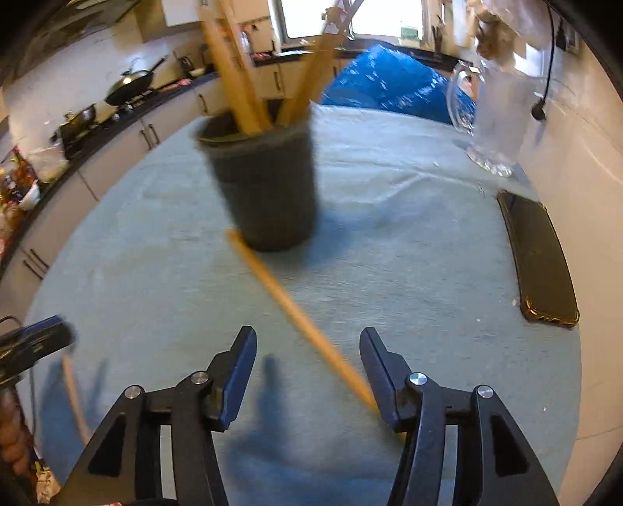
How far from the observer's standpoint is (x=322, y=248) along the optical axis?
186 mm

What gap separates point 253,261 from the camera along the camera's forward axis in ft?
0.611

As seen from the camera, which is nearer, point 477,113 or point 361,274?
point 361,274

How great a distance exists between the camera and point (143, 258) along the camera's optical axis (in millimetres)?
205

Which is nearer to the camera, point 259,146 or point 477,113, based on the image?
point 259,146

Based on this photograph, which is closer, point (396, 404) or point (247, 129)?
point (396, 404)

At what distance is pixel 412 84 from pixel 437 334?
2.246 feet

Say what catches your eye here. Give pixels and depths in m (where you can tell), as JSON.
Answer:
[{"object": "blue bag", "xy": [389, 86], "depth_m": 0.493}, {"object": "glass jug", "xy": [498, 117]}, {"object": "dark phone", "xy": [541, 265]}, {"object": "dark utensil holder", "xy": [269, 195], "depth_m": 0.149}]

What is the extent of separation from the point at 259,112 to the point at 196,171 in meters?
0.190

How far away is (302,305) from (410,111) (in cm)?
46.1

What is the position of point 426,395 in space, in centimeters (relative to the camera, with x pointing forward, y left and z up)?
(6.5, -4.0, -4.2)

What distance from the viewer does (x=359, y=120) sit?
333 mm

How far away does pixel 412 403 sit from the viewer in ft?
0.216

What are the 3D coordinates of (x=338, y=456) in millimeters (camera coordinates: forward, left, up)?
(102, -17, -104)

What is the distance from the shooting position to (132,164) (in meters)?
0.800

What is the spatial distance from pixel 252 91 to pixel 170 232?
16.2 cm

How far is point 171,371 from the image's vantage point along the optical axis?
0.453 ft

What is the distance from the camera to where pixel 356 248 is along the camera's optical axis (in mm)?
183
